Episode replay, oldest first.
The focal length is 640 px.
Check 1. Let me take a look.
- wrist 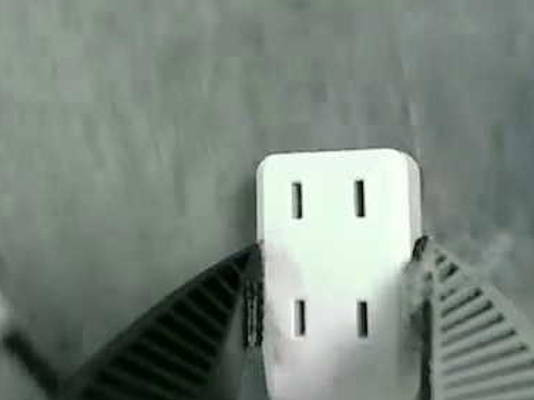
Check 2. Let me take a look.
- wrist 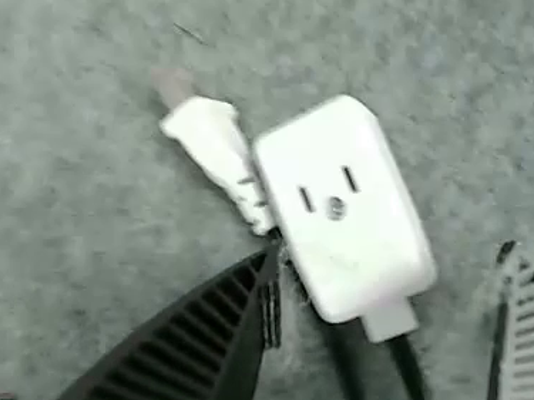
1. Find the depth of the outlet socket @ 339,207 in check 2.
That's 14.9 cm.
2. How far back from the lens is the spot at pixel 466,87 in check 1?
11.7 cm.
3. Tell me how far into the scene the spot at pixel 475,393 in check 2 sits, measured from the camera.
The depth is 14.7 cm.
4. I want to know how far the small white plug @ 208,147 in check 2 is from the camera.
The camera is 17.2 cm from the small white plug @ 208,147 in check 2.
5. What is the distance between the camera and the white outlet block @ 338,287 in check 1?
Approximately 11.8 cm.
